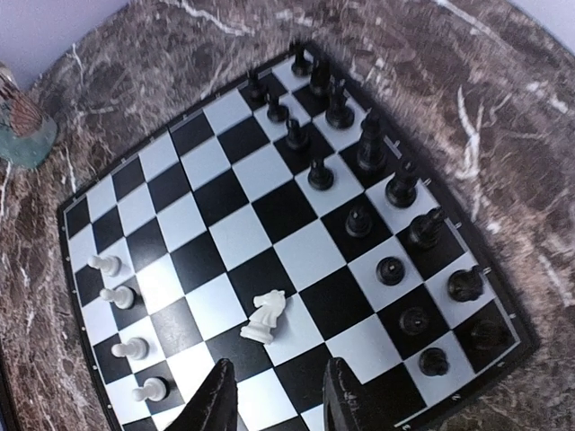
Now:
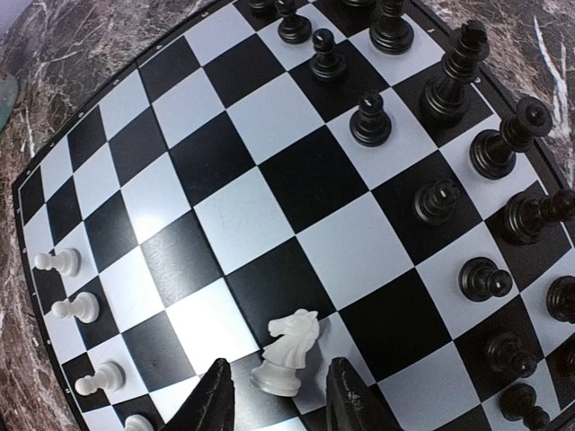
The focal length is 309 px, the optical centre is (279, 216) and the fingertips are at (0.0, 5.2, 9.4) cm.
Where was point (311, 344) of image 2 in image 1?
[280, 311]
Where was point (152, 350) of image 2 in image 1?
[172, 326]
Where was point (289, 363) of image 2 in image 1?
[265, 321]
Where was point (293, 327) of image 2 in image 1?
[269, 299]
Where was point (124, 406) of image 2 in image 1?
[144, 373]
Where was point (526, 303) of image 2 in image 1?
[430, 288]
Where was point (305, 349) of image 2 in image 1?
[276, 315]
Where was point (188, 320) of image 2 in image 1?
[200, 301]
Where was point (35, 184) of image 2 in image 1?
[81, 209]
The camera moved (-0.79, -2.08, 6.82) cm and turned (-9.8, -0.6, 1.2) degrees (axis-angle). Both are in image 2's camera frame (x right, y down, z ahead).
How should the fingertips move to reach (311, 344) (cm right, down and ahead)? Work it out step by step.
Match in image 1: (280, 311)
Lens distortion: small
Without the rotation = (280, 311) rotated by (9.8, 0.6, -1.2) degrees = (285, 255)
Shift in y = 255 - 344 = -89 px
Pixels from centre = 255 - 216 = 39 px
Depth = (focal length * move down - pixels from centre * move ahead) / shift = (309 * (-2.08) - 39 * 6.82) / (-89) = (-642.72 - 265.98) / (-89) = -908.7 / (-89) = 10.2 cm
Right of the camera ~ 1.1 cm
Down from the camera ~ 4.5 cm
From the fingertips = (right, down, depth) - fingertips = (1.1, 4.5, 10.2) - (0.0, 5.2, 9.4) = (1.1, -0.7, 0.8) cm
Between the fingers? maybe
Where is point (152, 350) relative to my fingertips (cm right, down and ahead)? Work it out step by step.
Match in image 1: (172, 326)
Lens distortion: large, but it has little effect on this depth
Without the rotation = (172, 326) rotated by (9.8, 0.6, -1.2) degrees = (182, 271)
Shift in y = 271 - 350 = -79 px
Pixels from centre = 271 - 216 = 55 px
Depth = (focal length * move down - pixels from centre * move ahead) / shift = (309 * (-2.08) - 55 * 6.82) / (-79) = (-642.72 - 375.1) / (-79) = -1017.82 / (-79) = 12.9 cm
Right of the camera ~ -6.1 cm
Down from the camera ~ 6.4 cm
From the fingertips = (right, down, depth) - fingertips = (-6.1, 6.4, 12.9) - (0.0, 5.2, 9.4) = (-6.1, 1.2, 3.5) cm
Between the fingers? no
